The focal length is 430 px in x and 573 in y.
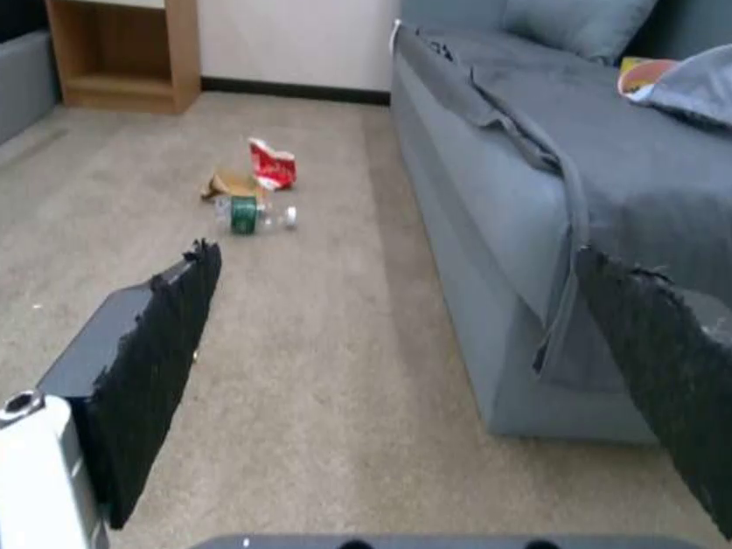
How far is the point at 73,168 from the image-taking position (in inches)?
44.16

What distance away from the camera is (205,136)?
138.9 cm

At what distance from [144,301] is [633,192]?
1.567 feet

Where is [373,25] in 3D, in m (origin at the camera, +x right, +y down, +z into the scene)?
(0.033, -0.783, 1.762)

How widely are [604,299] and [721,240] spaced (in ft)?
1.491

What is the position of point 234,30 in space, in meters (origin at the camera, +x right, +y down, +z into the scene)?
(-0.541, -0.758, 1.726)

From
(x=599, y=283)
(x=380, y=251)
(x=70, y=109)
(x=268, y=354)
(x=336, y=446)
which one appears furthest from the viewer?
(x=70, y=109)

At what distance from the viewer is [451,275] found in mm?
807

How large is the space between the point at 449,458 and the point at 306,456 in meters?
0.195

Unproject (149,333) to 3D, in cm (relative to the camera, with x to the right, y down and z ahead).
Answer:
(-4.1, 0.8, 8.0)

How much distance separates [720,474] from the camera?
7.9cm

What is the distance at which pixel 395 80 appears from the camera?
5.021 ft

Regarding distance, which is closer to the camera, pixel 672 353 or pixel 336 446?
pixel 672 353

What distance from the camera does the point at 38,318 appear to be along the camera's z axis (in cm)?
70.2

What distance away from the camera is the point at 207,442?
22.35 inches

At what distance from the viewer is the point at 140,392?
0.078 metres

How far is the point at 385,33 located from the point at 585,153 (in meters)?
1.452

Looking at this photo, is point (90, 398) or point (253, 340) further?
point (253, 340)

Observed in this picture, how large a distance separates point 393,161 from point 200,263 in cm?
132.6

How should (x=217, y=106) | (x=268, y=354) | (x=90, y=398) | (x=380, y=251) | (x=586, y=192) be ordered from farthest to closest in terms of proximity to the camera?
(x=217, y=106), (x=380, y=251), (x=268, y=354), (x=586, y=192), (x=90, y=398)

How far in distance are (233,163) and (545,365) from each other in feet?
3.383

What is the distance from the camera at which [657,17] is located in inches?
44.27

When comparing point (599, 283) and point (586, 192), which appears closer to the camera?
point (599, 283)
